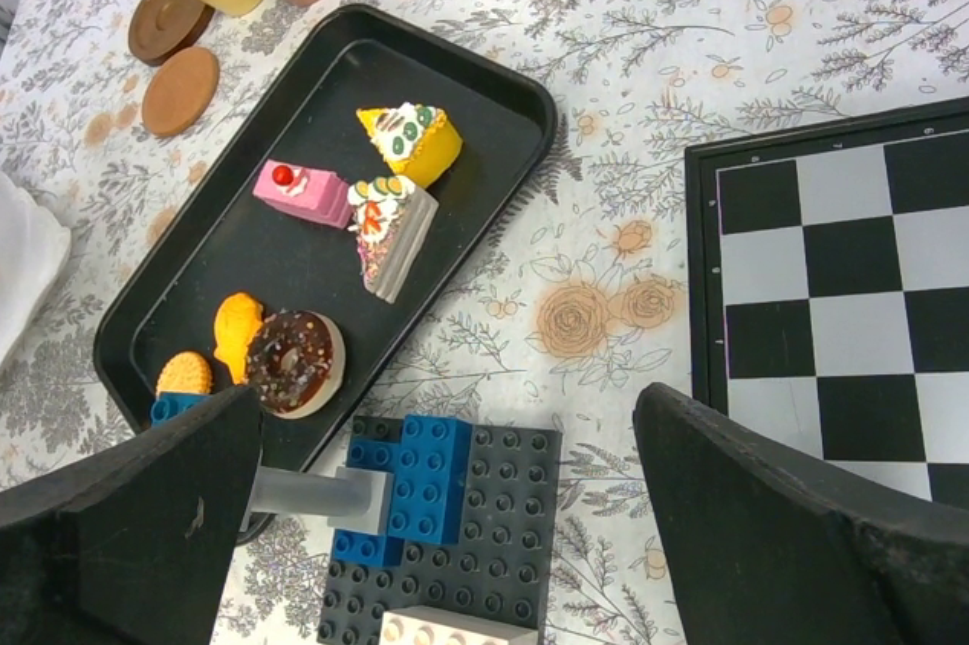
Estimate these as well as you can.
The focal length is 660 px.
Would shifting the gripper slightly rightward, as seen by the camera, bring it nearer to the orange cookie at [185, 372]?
No.
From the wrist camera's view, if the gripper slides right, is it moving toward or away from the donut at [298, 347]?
Away from.
